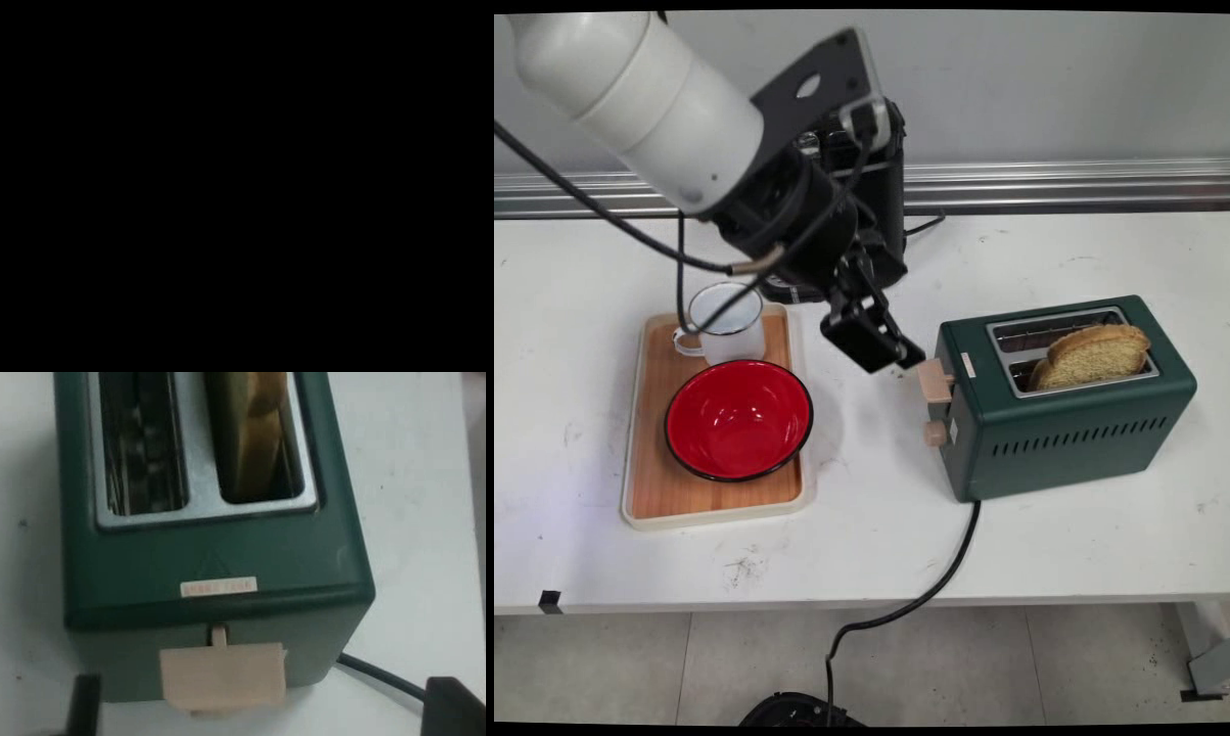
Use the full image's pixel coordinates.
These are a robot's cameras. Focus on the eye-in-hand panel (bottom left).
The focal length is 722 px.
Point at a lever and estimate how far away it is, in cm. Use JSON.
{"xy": [223, 676], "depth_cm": 31.1}
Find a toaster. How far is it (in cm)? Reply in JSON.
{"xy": [214, 559], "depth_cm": 29.7}
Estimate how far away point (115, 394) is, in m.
0.41
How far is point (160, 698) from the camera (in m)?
0.43
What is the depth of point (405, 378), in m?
0.52
